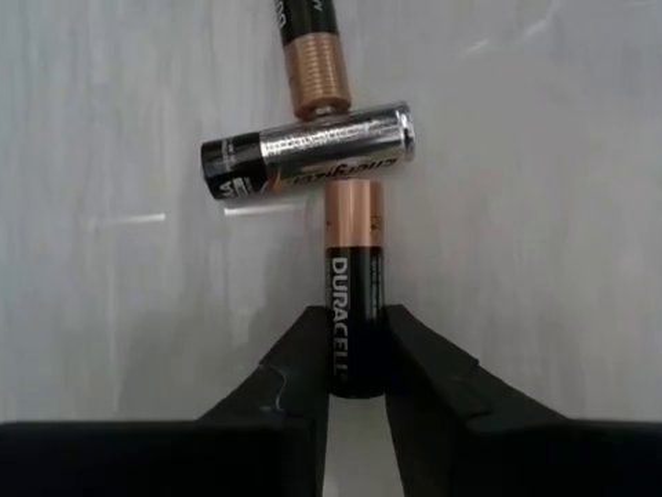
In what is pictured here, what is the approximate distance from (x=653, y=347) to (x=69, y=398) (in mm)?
142

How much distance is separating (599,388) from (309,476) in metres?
0.081

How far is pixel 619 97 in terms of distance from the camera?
0.111 m

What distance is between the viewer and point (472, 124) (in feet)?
0.363

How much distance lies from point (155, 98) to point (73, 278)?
0.050 m

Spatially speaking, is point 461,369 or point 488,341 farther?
point 488,341

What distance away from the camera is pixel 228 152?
0.099 meters

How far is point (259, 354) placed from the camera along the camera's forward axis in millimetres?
108

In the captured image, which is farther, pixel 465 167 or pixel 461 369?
pixel 465 167

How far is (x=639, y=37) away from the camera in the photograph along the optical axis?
0.365 ft

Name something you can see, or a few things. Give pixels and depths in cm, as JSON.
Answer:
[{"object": "silver battery", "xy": [306, 149], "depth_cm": 9.9}, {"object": "black-and-copper battery", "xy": [353, 262], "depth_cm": 9.8}]

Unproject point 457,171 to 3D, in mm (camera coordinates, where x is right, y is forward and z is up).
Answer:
(30, 110, 18)

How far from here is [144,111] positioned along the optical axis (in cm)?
11.2

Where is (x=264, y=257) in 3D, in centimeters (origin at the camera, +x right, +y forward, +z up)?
(-1.7, 11.0, -0.2)

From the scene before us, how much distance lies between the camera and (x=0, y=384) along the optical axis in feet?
0.357

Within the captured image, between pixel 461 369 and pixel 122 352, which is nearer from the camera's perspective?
pixel 461 369

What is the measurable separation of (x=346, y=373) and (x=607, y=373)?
0.206ft

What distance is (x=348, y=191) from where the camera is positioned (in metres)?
0.100
